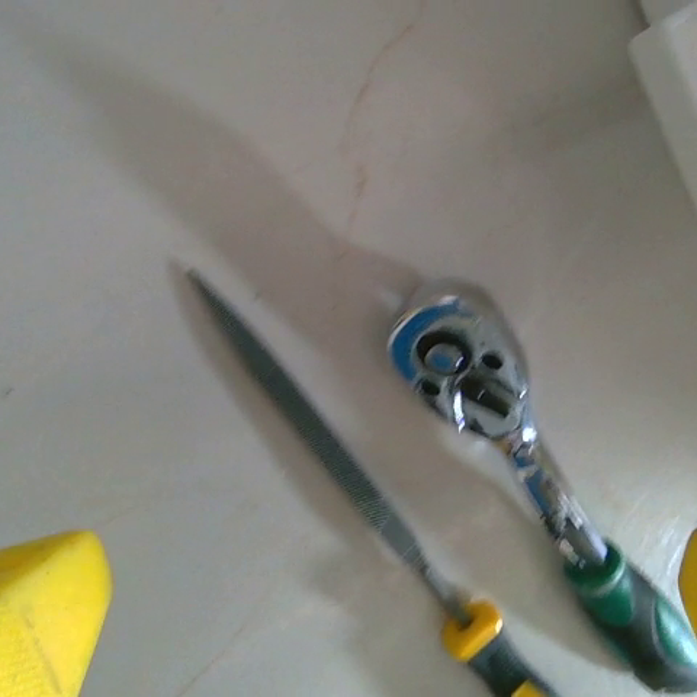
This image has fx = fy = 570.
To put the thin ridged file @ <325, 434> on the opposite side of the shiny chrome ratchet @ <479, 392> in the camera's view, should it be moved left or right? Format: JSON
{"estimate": "right"}
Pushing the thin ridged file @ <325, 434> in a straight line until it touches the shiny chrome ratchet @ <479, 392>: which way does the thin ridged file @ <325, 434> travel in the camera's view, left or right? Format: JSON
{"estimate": "right"}
